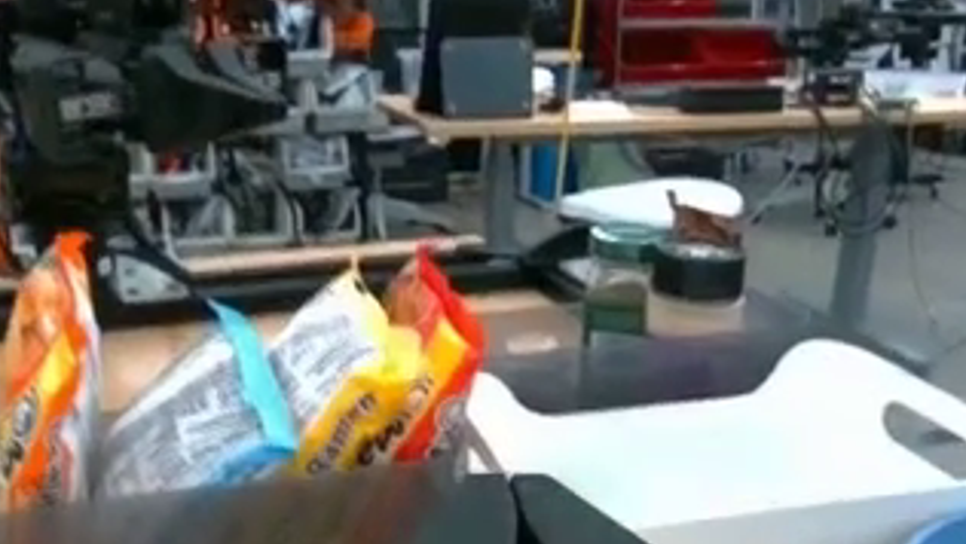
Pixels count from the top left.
(1) Give me the direct distance from the spice jar @ (692,270) to the orange snack bag @ (32,456).
Solution: around 336 mm
(2) Hey, how wide's the spice jar @ (692,270)?
Solution: around 45 mm
(3) Next: the orange snack bag @ (32,456) or the spice jar @ (692,270), which is closer to the camera?
Solution: the orange snack bag
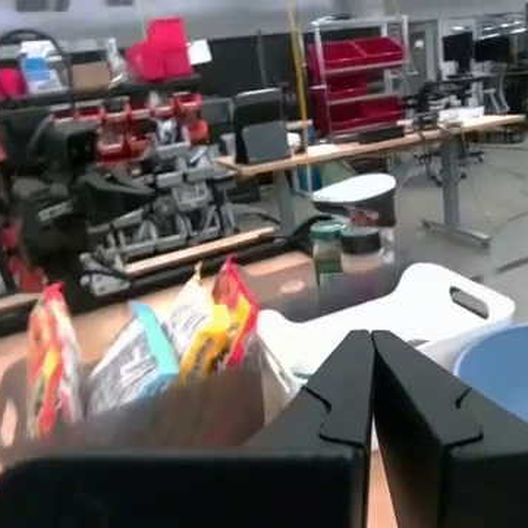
(4) Give me the direct distance from the spice jar @ (360,239) to the orange snack bag @ (53,367).
Solution: around 300 mm
(5) Next: the spice jar @ (360,239) or the orange snack bag @ (53,367), which is closer to the camera?
Solution: the orange snack bag
